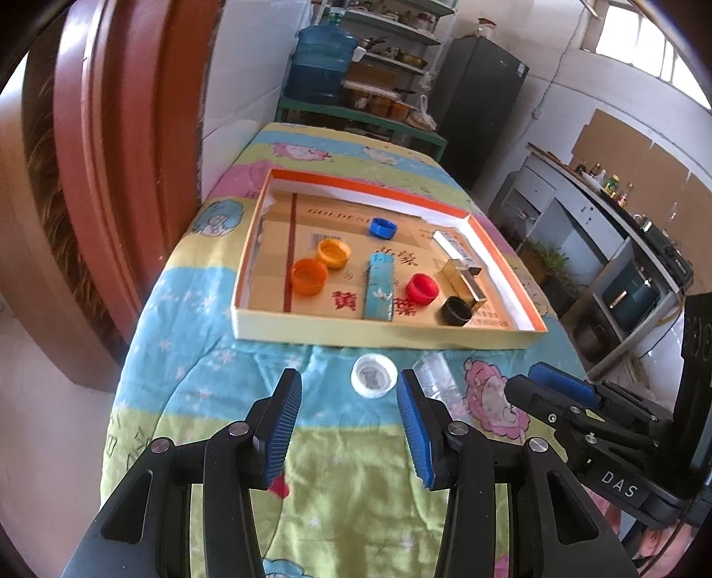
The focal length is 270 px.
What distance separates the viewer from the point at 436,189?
0.52 meters

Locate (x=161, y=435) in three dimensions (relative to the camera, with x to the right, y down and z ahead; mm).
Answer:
(-112, 78, 120)

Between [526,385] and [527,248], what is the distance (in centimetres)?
151.3

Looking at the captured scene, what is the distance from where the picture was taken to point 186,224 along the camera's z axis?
250mm

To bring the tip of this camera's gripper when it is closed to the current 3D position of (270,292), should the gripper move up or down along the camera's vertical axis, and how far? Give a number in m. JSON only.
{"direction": "up", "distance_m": 0.044}

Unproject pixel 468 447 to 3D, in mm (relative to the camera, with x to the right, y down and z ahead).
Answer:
(35, 42, 68)

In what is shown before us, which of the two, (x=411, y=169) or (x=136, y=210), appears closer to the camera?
(x=136, y=210)

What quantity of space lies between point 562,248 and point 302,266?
1.79 m

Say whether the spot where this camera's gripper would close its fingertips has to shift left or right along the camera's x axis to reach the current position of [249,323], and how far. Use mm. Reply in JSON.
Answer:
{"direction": "left", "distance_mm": 63}

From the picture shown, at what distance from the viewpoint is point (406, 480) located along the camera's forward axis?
147 millimetres

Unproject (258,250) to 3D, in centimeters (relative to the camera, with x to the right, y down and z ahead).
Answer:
(-8.3, -4.8, 23.4)

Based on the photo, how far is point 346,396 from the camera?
175mm

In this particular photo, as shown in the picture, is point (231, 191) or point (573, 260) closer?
point (231, 191)

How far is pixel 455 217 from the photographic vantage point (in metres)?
0.38

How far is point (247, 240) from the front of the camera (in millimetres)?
200

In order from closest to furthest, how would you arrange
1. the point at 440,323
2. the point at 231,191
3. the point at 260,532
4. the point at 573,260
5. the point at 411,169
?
the point at 260,532, the point at 440,323, the point at 231,191, the point at 411,169, the point at 573,260

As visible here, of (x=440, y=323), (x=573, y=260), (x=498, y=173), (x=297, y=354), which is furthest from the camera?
(x=498, y=173)

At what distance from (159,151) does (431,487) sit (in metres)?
0.27

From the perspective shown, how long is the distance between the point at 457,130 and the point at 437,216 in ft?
6.88

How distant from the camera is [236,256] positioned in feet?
0.74

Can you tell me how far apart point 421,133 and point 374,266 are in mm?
1165

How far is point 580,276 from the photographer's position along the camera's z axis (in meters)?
1.12

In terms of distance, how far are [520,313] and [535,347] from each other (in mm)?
45

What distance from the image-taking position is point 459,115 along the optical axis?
171.5 cm

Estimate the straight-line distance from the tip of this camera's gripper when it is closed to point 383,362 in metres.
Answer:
0.07

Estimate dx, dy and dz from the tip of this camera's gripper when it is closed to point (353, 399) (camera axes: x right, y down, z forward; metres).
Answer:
(0.002, 0.028, 0.045)

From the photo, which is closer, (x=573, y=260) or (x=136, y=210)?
(x=136, y=210)
